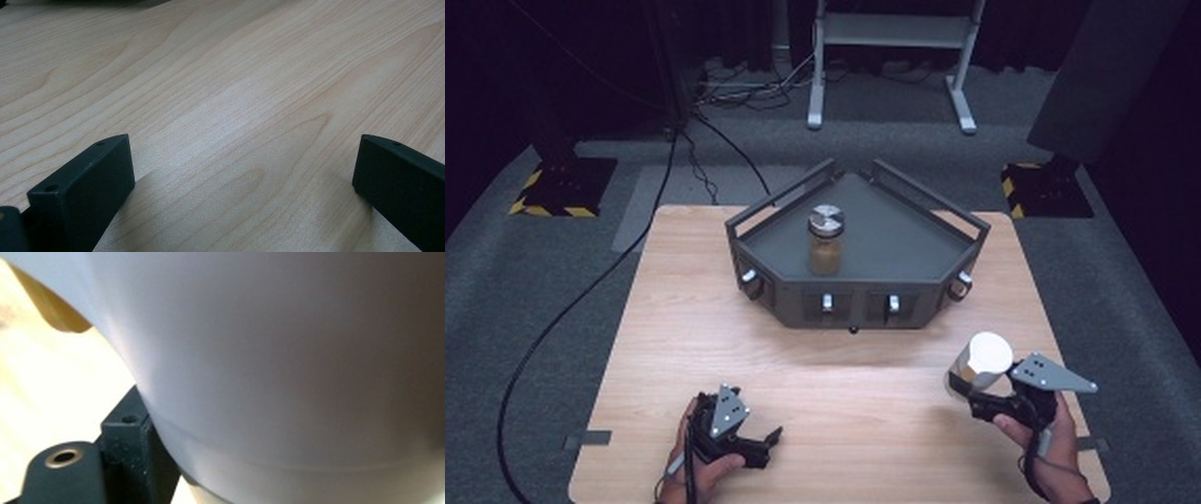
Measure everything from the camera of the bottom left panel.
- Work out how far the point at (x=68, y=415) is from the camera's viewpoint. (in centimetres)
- 23.6 centimetres
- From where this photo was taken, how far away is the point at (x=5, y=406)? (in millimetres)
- 248 millimetres
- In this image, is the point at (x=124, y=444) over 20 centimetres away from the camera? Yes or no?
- no
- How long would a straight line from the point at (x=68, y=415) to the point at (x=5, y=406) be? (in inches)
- 1.7 inches
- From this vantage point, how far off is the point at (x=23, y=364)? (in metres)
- 0.279 metres
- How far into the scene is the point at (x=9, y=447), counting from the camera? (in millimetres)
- 222 millimetres
